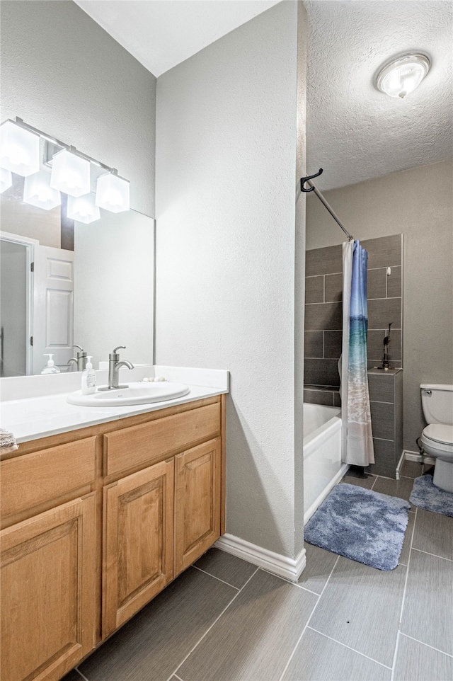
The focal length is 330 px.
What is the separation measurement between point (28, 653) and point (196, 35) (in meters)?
2.51

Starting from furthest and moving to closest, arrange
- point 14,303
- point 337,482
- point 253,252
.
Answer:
point 337,482 > point 253,252 > point 14,303

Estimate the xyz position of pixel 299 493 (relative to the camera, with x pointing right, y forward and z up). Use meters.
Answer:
(0.34, 1.52, -0.71)

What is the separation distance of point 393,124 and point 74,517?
2919 millimetres

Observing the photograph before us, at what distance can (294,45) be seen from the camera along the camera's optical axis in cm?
144

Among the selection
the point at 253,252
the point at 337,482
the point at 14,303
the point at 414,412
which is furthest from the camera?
the point at 414,412

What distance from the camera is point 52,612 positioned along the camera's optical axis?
0.89 meters

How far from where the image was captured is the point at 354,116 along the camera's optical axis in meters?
2.22

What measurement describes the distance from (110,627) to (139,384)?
0.94 m

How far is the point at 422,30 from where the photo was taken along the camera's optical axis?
5.27 feet

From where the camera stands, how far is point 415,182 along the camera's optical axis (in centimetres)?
280

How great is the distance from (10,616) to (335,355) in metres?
2.81

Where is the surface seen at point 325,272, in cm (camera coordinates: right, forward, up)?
(96, 315, 66)

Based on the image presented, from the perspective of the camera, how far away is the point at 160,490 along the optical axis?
1236mm

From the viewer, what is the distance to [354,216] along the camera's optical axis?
306cm

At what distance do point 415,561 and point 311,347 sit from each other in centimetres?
192

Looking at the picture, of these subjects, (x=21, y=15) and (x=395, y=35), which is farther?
(x=395, y=35)

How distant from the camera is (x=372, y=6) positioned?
150 cm

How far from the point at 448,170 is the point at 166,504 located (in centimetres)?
321

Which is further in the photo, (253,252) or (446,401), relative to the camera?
(446,401)

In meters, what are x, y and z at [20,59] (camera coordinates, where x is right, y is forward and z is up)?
(-0.84, 1.33, 1.14)

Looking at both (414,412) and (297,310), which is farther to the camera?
(414,412)

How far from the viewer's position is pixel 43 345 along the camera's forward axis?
4.65 ft
